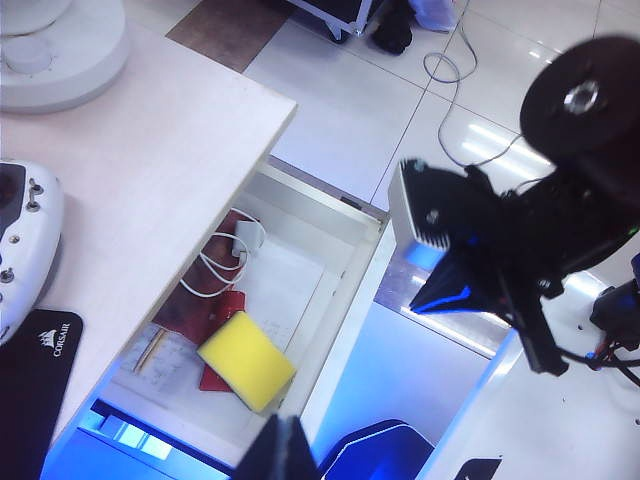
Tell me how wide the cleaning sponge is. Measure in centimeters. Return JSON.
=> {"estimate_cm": 6.9}
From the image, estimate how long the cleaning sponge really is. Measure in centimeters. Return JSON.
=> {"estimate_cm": 10.9}
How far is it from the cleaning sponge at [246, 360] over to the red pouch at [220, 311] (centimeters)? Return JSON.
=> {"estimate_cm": 8.2}
